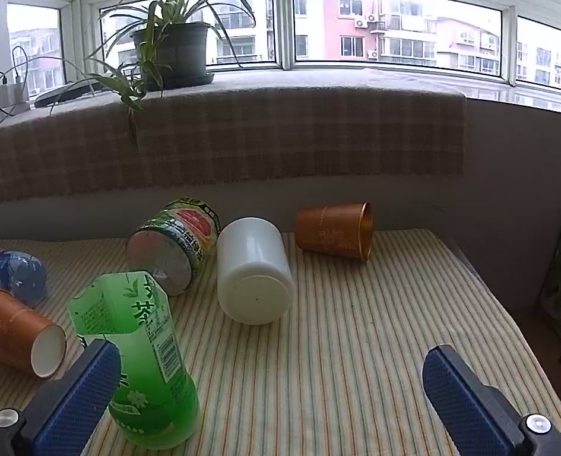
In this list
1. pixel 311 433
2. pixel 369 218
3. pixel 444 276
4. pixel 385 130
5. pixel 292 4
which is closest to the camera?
pixel 311 433

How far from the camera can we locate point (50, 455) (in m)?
0.06

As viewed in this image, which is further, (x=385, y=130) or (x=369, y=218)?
(x=385, y=130)

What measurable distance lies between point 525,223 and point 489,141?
0.19m

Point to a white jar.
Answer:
(253,278)

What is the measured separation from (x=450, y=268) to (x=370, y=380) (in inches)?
8.28

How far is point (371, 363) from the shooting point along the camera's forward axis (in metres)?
0.29

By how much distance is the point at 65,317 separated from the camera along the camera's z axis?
34.1cm

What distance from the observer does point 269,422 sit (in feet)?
0.80

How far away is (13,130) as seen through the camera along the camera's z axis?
0.47m

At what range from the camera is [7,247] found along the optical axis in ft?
1.58

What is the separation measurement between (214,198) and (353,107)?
240 millimetres

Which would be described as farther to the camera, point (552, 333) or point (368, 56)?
point (368, 56)

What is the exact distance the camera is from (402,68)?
1184 mm

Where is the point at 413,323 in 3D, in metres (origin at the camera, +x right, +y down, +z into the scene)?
(0.131, 0.093, 0.334)

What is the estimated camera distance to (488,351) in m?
0.29

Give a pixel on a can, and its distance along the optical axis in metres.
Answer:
(173,248), 0.353 metres

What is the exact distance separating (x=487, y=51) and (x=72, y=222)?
150.4 cm

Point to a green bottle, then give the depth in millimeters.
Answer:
[140, 373], 184 millimeters

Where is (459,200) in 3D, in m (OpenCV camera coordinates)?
(0.294, -0.046, 0.549)
